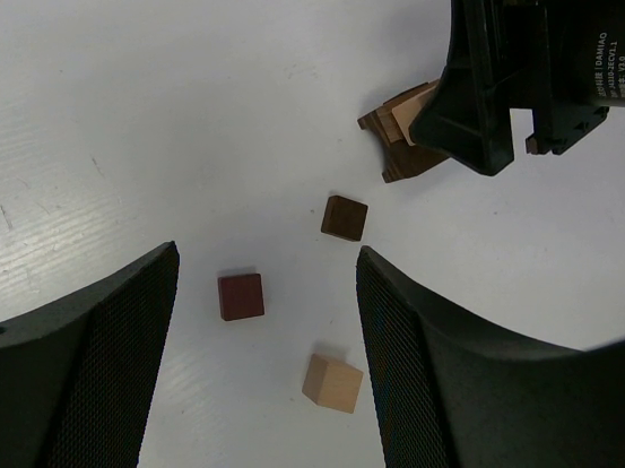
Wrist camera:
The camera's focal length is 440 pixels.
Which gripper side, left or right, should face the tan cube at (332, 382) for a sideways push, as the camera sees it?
right
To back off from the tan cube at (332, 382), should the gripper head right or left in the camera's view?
left
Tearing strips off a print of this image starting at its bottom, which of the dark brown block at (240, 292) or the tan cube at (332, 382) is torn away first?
the tan cube
